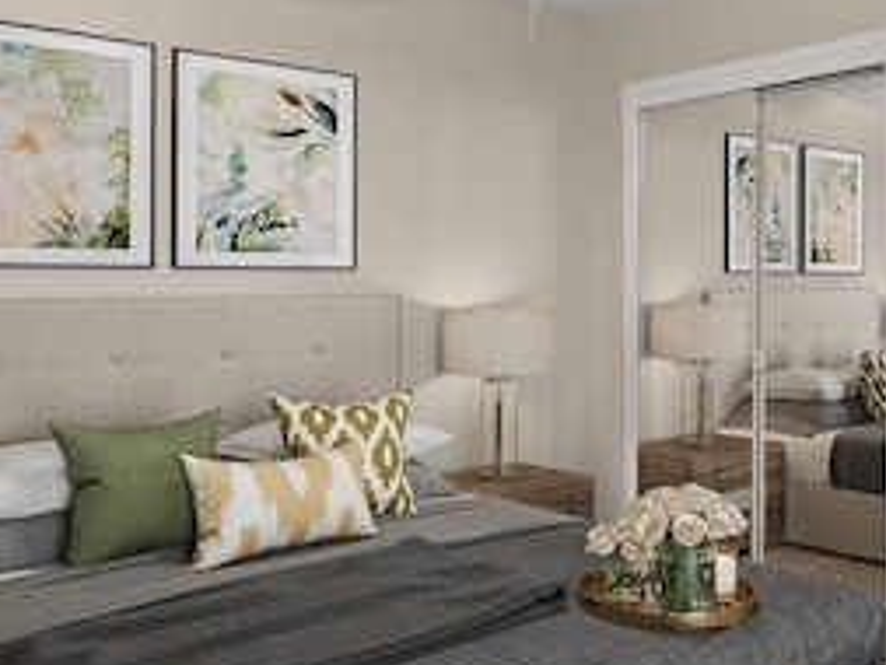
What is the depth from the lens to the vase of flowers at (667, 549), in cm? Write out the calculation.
Edges: (587, 533), (745, 533)
Physical size parallel to the image plane ~ 36.2 cm
Size in the image = 745 - 587 = 158 px
Focal length ~ 1090 px
Depth = focal length * physical size / size in the image = 1090 * 36.2 / 158 = 249.7 cm
